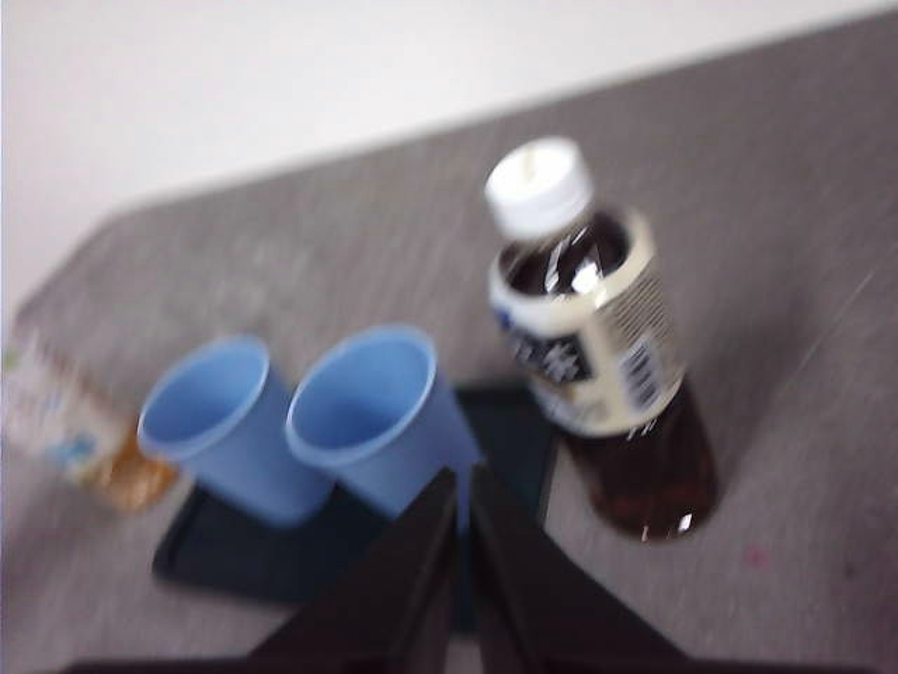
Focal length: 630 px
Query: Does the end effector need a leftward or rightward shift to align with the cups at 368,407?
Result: left
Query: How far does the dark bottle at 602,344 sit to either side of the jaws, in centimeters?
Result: 4.4 cm right
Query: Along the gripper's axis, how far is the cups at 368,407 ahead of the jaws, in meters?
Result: 0.216 m
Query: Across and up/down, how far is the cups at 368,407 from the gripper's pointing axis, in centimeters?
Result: 5.3 cm left / 9.6 cm down
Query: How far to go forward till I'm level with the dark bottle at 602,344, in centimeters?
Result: 7.9 cm
